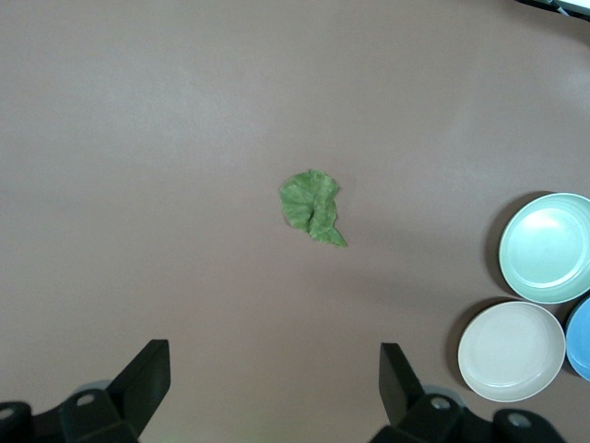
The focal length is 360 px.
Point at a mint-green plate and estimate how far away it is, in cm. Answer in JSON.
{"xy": [546, 239], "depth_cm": 63.4}
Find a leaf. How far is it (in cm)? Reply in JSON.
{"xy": [308, 193], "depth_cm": 61.6}
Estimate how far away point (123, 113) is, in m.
0.59
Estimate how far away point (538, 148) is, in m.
0.62
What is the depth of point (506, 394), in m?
0.67
